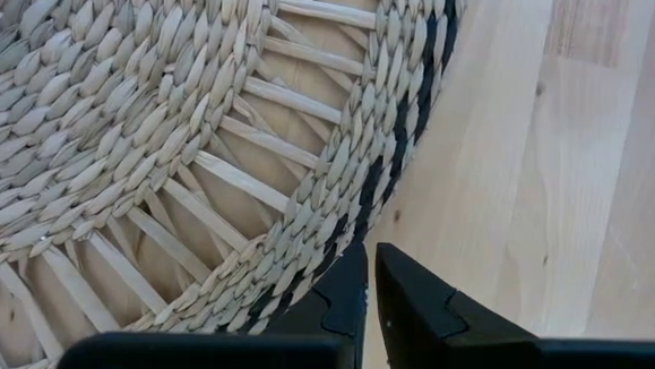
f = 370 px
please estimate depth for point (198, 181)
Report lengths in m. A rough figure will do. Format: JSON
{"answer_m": 0.12}
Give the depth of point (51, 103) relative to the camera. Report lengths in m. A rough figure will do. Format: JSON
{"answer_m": 0.11}
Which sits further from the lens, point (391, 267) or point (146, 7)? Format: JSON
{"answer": "point (146, 7)"}
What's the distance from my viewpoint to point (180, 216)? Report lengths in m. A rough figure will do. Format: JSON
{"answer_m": 0.12}
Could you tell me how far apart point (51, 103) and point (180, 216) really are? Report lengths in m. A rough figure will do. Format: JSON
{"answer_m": 0.05}
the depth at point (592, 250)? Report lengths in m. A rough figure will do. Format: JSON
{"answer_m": 0.16}
